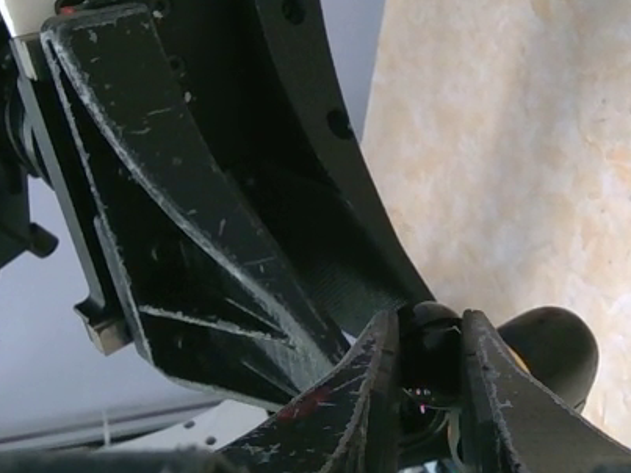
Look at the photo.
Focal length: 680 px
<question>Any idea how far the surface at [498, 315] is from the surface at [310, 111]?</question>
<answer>about 31.4cm</answer>
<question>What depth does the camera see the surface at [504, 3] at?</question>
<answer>about 43.0cm</answer>
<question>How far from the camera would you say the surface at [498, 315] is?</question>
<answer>about 45.9cm</answer>
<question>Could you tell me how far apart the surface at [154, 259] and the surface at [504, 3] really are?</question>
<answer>about 33.1cm</answer>
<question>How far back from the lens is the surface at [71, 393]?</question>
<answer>about 76.9cm</answer>
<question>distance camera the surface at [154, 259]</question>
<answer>about 19.2cm</answer>
